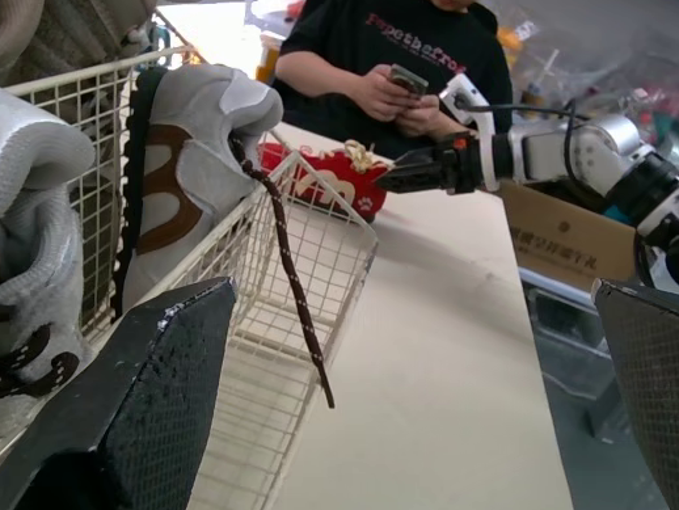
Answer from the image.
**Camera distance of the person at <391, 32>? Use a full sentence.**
The distance from the camera to the person at <391, 32> is 116.2 centimetres.

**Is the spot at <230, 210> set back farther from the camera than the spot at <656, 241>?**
No

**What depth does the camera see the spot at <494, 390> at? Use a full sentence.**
The estimated depth of the spot at <494, 390> from the camera is 41.1 centimetres.

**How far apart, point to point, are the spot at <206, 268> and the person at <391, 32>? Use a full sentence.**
The Euclidean distance from the spot at <206, 268> to the person at <391, 32> measures 106.2 centimetres.

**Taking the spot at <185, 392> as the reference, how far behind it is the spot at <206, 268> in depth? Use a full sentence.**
From the camera, the spot at <206, 268> is more distant than the spot at <185, 392> by 16.9 centimetres.

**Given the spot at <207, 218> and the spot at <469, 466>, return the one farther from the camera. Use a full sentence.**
As for the spot at <207, 218> and the spot at <469, 466>, the farther away is the spot at <469, 466>.

